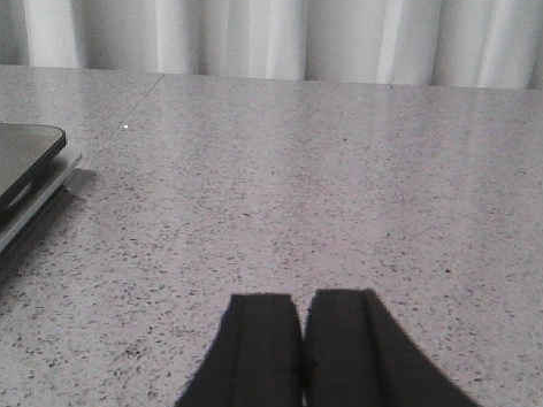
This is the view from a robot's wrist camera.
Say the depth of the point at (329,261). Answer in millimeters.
roughly 314 millimeters
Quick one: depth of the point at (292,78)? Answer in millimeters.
roughly 686 millimeters
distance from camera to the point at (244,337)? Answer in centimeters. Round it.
roughly 9 centimeters
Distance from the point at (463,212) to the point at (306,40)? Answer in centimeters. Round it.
roughly 38 centimeters
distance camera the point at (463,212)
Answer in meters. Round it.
roughly 0.37 meters
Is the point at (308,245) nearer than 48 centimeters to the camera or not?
yes
